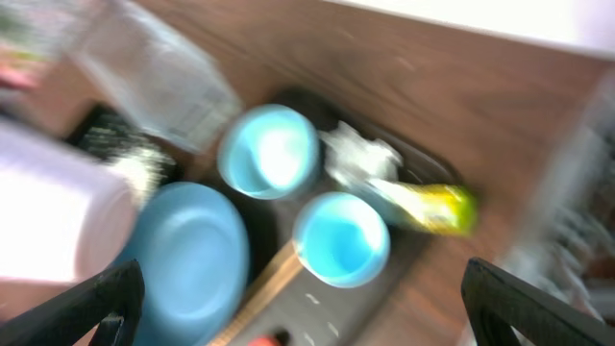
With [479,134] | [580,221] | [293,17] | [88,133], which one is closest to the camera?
[580,221]

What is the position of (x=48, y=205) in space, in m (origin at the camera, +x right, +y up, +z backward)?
(-0.113, -0.015, -0.137)

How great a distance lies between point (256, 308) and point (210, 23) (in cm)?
53.2

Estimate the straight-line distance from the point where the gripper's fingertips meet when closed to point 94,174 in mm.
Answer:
129

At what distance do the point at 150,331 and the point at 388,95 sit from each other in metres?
0.428

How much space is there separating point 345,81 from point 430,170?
0.588 ft

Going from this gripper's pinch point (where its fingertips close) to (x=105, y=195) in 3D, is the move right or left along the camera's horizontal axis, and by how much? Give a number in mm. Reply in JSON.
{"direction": "left", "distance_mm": 98}

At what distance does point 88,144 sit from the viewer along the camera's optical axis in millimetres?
586

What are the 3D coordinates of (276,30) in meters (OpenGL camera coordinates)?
(-0.049, 0.245, -0.539)

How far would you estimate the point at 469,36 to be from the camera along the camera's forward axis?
409 mm

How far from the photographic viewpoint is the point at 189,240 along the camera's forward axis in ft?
1.397

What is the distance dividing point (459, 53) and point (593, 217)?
239mm

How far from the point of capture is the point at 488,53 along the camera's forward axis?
390 mm

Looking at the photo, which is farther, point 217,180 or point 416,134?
point 217,180

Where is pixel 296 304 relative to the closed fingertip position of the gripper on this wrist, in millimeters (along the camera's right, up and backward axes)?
(-9, -113, -251)

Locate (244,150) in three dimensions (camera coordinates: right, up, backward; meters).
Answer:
(-0.081, 0.029, -0.424)

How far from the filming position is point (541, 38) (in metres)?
0.367

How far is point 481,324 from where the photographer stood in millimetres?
84

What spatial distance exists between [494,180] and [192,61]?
526mm

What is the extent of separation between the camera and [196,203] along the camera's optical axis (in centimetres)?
42.6

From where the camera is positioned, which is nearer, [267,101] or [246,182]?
[246,182]

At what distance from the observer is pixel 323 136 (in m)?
0.421

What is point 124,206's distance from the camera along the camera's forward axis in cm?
17.1

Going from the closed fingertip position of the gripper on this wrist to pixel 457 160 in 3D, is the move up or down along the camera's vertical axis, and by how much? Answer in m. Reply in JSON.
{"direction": "up", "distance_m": 0.047}

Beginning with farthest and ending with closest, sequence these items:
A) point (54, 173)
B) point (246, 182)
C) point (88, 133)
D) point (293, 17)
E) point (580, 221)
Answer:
1. point (88, 133)
2. point (293, 17)
3. point (246, 182)
4. point (580, 221)
5. point (54, 173)

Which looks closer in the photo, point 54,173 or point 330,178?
point 54,173

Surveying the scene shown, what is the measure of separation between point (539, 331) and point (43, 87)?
974 mm
